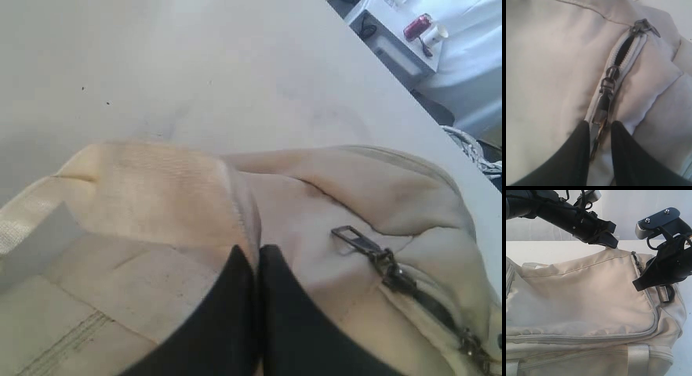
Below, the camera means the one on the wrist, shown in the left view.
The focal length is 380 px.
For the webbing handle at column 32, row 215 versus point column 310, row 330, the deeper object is the webbing handle at column 32, row 215.
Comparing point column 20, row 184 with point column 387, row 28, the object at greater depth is point column 387, row 28.
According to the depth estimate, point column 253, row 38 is 19 inches from the camera.
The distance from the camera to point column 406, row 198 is 14 inches.
